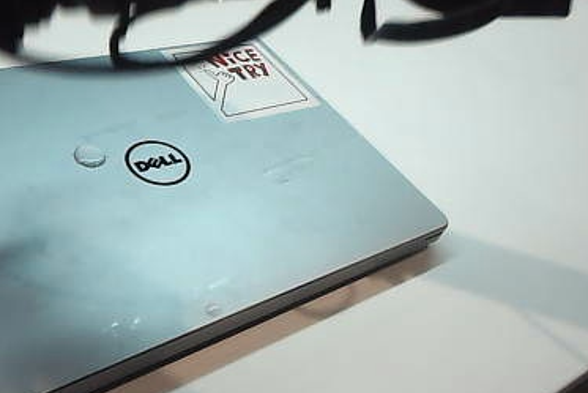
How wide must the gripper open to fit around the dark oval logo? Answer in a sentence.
The real width of the dark oval logo is roughly 39 mm.
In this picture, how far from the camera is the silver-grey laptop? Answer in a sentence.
The camera sees the silver-grey laptop at a depth of 390 mm.
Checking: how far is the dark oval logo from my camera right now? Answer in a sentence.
From where the picture was taken, the dark oval logo is about 440 mm away.
